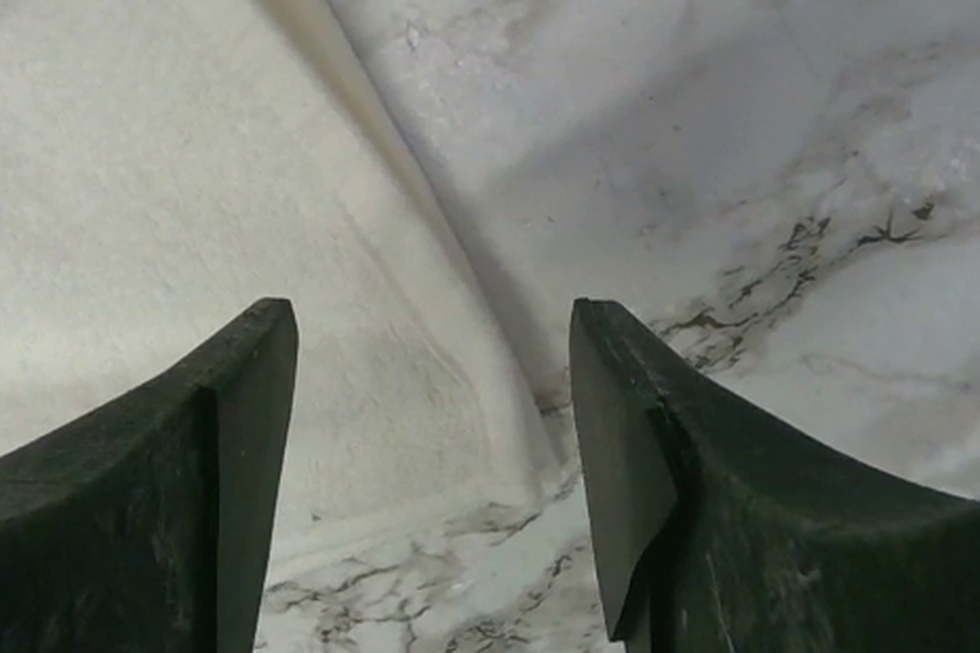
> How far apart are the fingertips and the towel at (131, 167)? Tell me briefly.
The towel sits 10.3 cm from the gripper's fingertips.
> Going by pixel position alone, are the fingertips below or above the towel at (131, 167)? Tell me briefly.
The fingertips appear below the towel at (131, 167) in the picture.
